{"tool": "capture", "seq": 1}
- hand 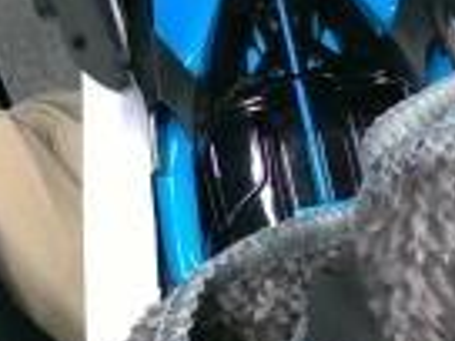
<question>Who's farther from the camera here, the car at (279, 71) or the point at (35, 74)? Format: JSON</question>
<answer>{"estimate": "point at (35, 74)"}</answer>
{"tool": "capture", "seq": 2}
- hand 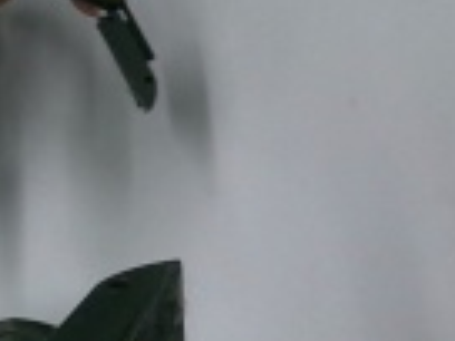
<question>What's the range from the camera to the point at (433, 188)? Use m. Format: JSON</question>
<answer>{"estimate_m": 0.314}</answer>
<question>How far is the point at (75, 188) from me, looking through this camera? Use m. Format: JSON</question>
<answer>{"estimate_m": 0.344}</answer>
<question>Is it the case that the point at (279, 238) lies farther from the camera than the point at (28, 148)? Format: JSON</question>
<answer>{"estimate": false}</answer>
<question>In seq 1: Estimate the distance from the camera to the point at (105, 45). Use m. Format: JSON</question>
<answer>{"estimate_m": 0.162}</answer>
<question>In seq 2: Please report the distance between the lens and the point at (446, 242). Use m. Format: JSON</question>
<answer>{"estimate_m": 0.298}</answer>
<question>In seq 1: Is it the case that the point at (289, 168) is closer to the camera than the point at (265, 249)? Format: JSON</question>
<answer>{"estimate": false}</answer>
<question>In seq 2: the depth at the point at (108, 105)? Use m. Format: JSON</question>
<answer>{"estimate_m": 0.368}</answer>
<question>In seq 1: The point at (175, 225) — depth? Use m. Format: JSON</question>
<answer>{"estimate_m": 0.147}</answer>
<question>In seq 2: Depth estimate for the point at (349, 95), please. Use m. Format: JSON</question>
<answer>{"estimate_m": 0.349}</answer>
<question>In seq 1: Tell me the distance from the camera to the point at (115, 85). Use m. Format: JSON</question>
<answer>{"estimate_m": 0.166}</answer>
